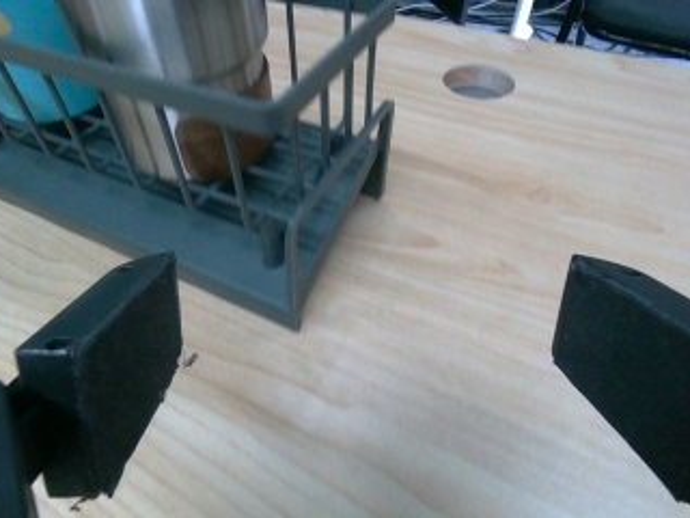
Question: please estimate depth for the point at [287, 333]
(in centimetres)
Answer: 19.7 cm

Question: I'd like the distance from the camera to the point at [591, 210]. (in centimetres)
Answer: 24.7 cm

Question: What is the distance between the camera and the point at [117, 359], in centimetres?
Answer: 6.8 cm

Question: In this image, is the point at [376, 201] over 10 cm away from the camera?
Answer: yep

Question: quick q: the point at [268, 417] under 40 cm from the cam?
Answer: yep

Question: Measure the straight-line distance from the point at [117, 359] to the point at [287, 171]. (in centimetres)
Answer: 15.6 cm

